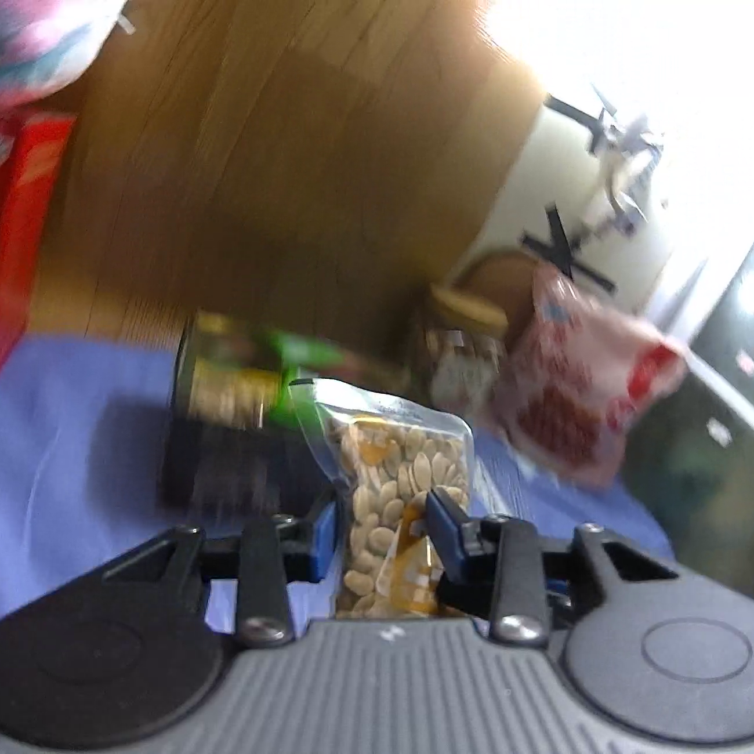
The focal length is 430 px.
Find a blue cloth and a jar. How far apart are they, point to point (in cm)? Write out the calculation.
Blue cloth: pixel (37, 477), depth: about 19.2 cm
Jar: pixel (459, 331), depth: about 42.6 cm
Gap across the image: about 30.4 cm
Depth gap = 42.6 - 19.2 = 23.4 cm
Straight-line distance = sqrt(gap across the image^2 + depth gap^2) = sqrt(30.4^2 + 23.4^2) = 38.4 cm
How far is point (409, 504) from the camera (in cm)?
14.0
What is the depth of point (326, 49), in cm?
27.3
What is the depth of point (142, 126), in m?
0.26
